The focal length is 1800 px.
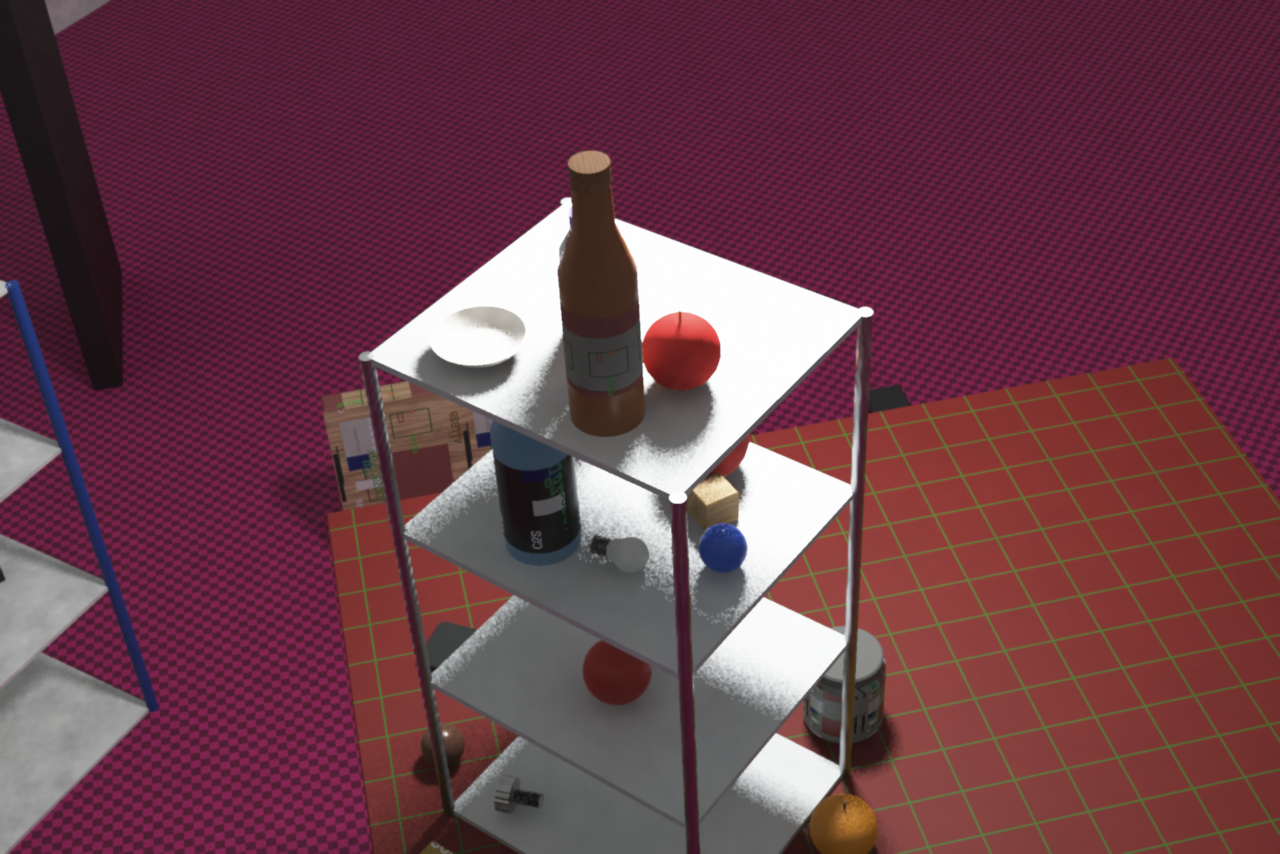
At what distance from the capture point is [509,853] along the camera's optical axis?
6.039 ft

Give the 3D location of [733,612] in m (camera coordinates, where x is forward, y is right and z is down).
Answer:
(1.525, 0.079, 0.157)

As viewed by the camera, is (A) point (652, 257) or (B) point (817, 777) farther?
(B) point (817, 777)

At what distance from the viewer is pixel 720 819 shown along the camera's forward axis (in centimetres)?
185.2

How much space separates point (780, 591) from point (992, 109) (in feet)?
9.068

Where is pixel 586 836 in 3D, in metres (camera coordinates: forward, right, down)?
(1.843, -0.055, 0.420)

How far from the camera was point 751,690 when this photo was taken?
5.644ft

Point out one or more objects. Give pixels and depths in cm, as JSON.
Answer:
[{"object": "cube", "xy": [713, 502], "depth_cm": 158.1}]

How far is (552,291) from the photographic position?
1549 mm

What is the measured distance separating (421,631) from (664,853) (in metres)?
0.354

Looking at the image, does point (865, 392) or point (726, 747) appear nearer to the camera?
point (865, 392)

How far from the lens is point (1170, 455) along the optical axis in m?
2.256

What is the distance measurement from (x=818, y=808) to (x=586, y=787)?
0.251 metres

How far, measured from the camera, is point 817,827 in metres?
1.790

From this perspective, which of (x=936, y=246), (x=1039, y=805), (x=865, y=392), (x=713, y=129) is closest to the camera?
(x=865, y=392)

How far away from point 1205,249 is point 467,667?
2802 mm

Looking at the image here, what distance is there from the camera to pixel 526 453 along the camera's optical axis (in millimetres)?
1493

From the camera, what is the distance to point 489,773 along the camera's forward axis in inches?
75.25
